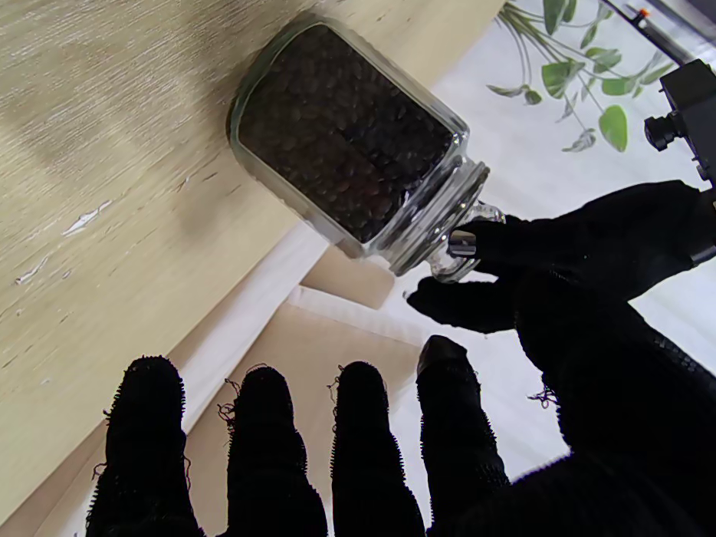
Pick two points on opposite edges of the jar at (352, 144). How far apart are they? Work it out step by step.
Physical size ≈ 15.0 cm
Edges: (252, 63), (453, 226)
Size in pixels = √((453 − 252)² + (226 − 63)²) = 259 px
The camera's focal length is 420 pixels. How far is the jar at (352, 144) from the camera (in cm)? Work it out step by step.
Depth = focal length × physical size ÷ size in pixels = 420 × 15.0 ÷ 259 = 24.3 cm
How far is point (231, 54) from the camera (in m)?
0.216
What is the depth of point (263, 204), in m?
0.438
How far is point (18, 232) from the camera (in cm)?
17.8
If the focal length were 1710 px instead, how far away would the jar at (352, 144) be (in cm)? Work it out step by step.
Depth = focal length × physical size ÷ size in pixels = 1710 × 15.0 ÷ 259 = 99.0 cm
